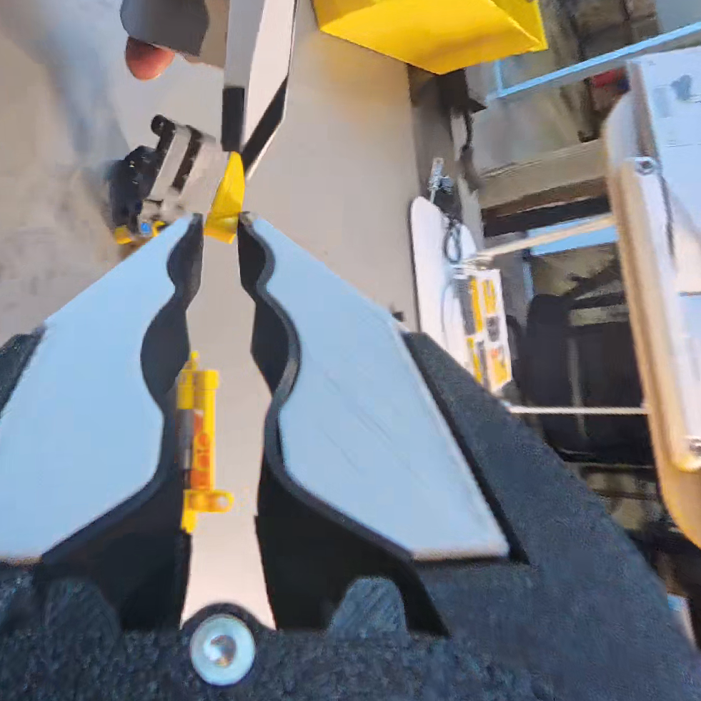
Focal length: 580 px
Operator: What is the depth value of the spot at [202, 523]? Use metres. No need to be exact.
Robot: 0.25 m
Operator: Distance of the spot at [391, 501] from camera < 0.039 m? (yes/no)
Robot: no
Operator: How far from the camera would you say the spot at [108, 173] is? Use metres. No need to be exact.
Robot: 0.22 m
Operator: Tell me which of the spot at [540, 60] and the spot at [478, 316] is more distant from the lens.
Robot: the spot at [540, 60]
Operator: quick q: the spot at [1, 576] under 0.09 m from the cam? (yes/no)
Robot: yes
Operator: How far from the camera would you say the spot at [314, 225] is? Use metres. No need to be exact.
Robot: 0.36 m
